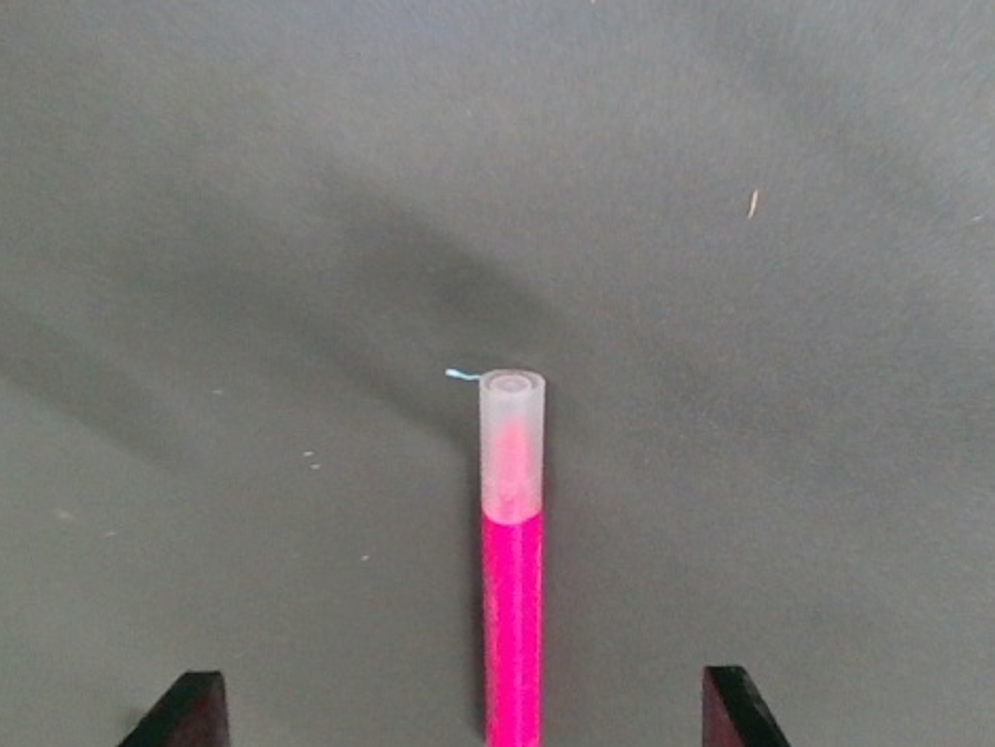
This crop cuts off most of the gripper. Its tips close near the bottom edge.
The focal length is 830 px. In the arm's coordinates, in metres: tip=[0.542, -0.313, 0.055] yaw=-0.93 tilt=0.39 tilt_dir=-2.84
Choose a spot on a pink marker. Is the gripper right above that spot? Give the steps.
Pink marker: pixel (510, 393)
Spot straight below the gripper: (506, 565)
Gap right in the picture: about 0.002 m
Gap up in the picture: about 0.046 m
Picture right, in the arm's axes = (cos(yaw), sin(yaw)) = (cos(-0.93), sin(-0.93)) = (0.598, -0.802)
Picture up, in the arm's axes = (-sin(yaw), cos(yaw)) = (0.802, 0.598)
Move = gap right * picture right + gap up * picture up = 0.002 * (0.598, -0.802) + 0.046 * (0.802, 0.598) = (0.038, 0.026) m
Target = tip + move = (0.542, -0.313) + (0.038, 0.026) = (0.580, -0.287) m
Length of the move = sqrt(0.038^2 + 0.026^2) = 0.046 m
Lined up (within 0.02 m)? 0.046 >= 0.02, so no
